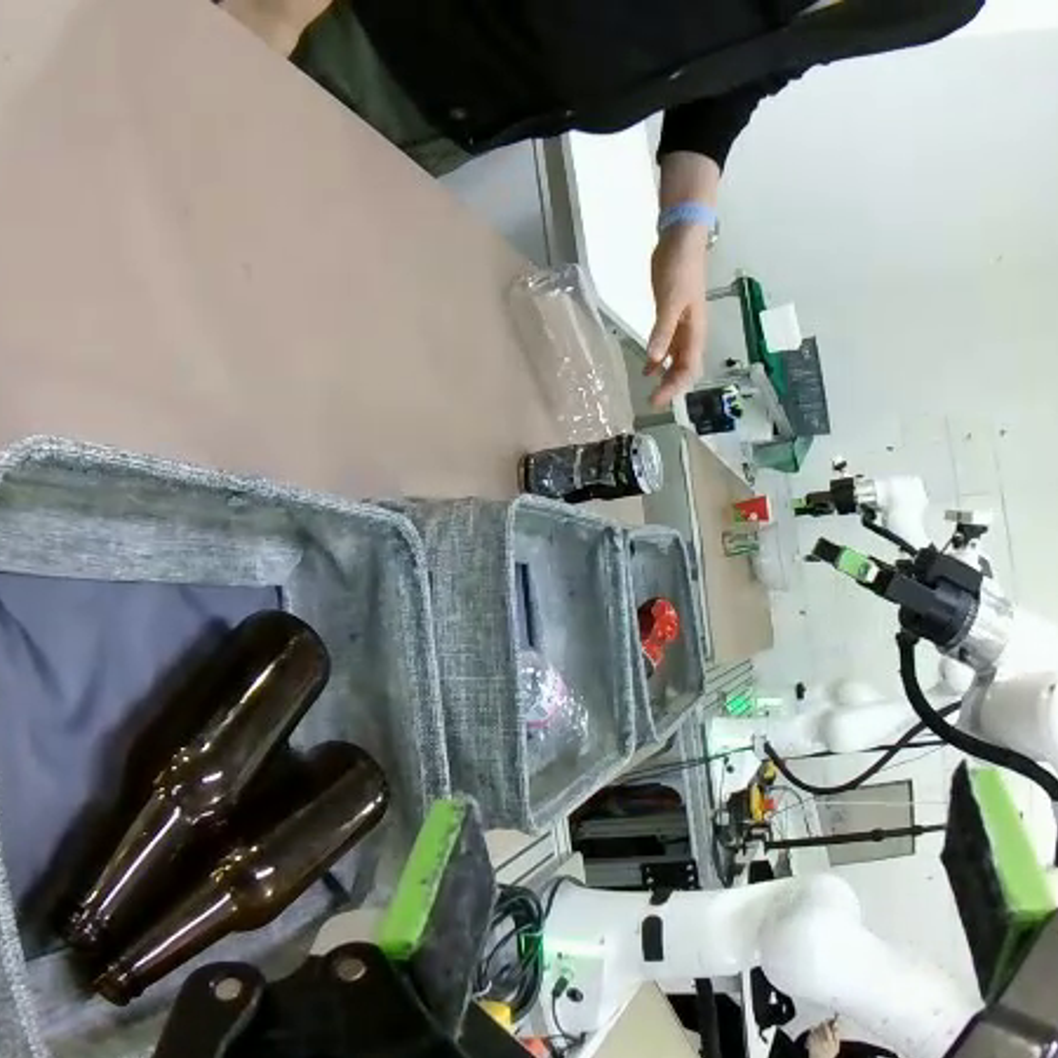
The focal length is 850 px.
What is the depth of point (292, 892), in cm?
37.1
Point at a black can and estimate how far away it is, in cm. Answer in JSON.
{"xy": [610, 469], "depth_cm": 77.8}
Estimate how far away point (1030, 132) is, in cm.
220.6
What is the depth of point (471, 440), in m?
0.732
